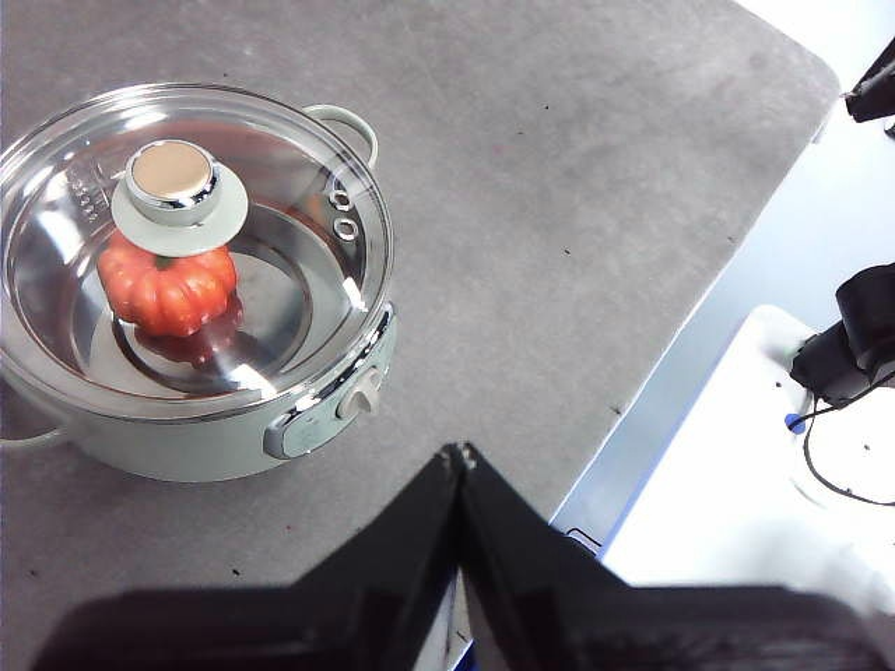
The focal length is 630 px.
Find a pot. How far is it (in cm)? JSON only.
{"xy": [210, 441], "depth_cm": 36.1}
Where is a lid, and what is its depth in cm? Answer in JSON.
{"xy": [267, 295], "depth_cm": 51.1}
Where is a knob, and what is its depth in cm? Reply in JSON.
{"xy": [175, 189], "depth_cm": 33.3}
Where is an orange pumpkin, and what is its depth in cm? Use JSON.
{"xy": [164, 290], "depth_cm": 39.1}
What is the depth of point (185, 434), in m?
0.35
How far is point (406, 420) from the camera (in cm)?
49.9
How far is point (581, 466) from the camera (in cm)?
50.7
